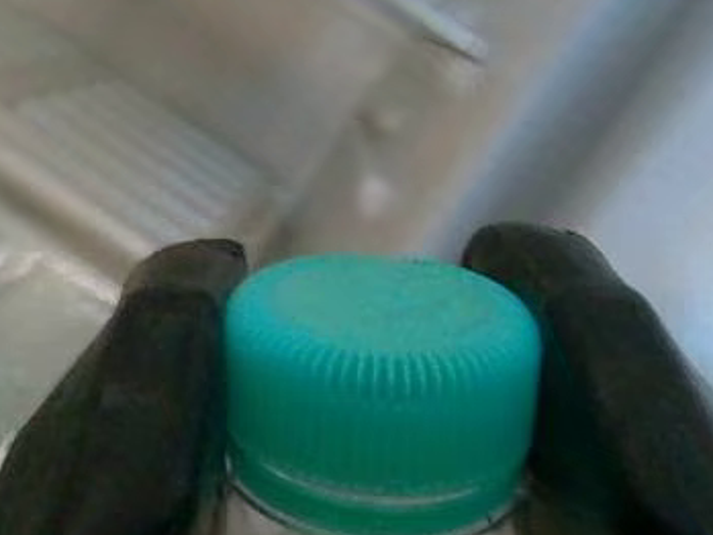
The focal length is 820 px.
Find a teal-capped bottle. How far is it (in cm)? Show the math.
Pixel: (383, 366)
Opposite edges: (233, 480), (519, 480)
Apparent size = 519 − 233 = 286 px
Physical size ≈ 2.6 cm
Distance = focal length × physical size / apparent size = 820 × 2.6 / 286 = 7.5 cm
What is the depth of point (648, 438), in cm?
6.1
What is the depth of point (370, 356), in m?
0.069
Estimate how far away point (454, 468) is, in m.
0.070
